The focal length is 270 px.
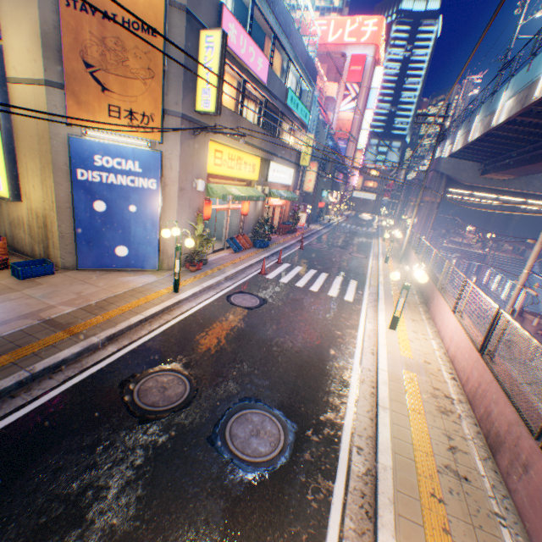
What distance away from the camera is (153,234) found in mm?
10203

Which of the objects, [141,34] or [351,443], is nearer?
[351,443]

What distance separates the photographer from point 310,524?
366 centimetres

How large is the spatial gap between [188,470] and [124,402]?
185cm

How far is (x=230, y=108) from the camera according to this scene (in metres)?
13.1

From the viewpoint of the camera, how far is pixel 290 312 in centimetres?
963

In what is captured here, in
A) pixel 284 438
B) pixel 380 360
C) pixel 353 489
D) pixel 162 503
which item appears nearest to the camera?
pixel 162 503

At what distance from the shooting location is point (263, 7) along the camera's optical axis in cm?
1242

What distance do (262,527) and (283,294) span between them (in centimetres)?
800

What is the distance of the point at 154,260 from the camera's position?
10539mm

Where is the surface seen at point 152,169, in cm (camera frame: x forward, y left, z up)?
(945, 415, 353)

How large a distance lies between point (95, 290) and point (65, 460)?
5684mm

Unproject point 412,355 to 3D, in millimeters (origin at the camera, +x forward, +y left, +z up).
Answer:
(7797, -4057, -2424)

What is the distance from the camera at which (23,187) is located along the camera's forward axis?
930 centimetres

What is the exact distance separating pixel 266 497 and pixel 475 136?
83.7ft

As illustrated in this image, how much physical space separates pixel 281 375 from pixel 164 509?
11.0 ft

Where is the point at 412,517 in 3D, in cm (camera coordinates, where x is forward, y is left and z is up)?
(374, -196, -341)

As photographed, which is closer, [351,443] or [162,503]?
[162,503]

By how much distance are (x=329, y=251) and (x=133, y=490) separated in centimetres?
1870

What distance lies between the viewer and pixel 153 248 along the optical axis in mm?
10375

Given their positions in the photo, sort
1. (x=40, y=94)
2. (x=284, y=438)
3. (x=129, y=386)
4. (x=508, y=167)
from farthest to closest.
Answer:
1. (x=508, y=167)
2. (x=40, y=94)
3. (x=129, y=386)
4. (x=284, y=438)

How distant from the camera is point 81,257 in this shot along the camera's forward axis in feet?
31.3
